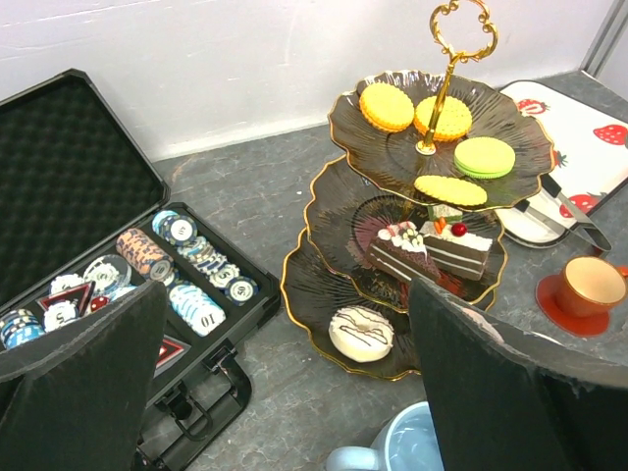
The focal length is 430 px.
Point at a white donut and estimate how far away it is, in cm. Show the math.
Pixel: (361, 331)
Opposite edges: (332, 319), (390, 349)
Size in the image = √((390 - 332)² + (349 - 319)²) = 65 px
Real size ≈ 6.9 cm
Distance from the camera = focal length × real size / size in the image = 430 × 6.9 / 65 = 45.6 cm
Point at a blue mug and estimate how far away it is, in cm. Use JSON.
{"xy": [404, 450], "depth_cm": 39.5}
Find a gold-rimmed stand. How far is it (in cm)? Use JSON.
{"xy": [462, 56], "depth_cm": 28.0}
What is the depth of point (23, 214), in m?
0.52
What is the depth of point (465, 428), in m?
0.10
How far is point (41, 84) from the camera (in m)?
0.53
